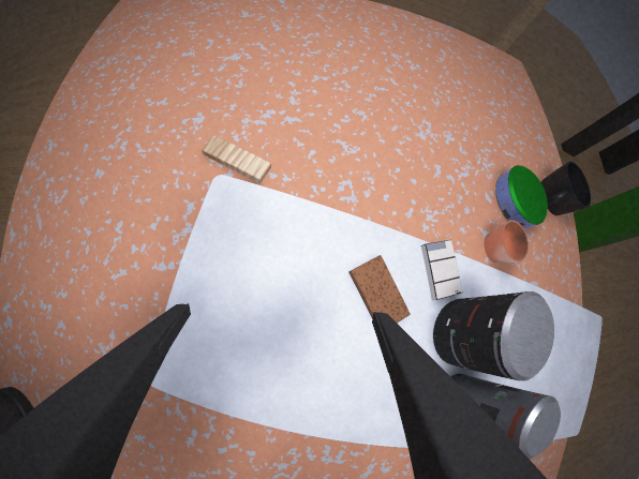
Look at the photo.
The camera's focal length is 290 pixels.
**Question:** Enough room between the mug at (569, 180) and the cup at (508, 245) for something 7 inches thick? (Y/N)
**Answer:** N.

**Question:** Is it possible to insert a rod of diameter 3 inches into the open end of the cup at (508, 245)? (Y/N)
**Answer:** N.

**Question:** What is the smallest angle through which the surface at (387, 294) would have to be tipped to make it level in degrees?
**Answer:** 0

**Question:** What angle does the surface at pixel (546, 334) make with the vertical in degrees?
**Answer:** 90

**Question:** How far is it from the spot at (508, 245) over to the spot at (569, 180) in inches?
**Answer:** 8

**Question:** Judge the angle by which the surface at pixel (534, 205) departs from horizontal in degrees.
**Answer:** 0

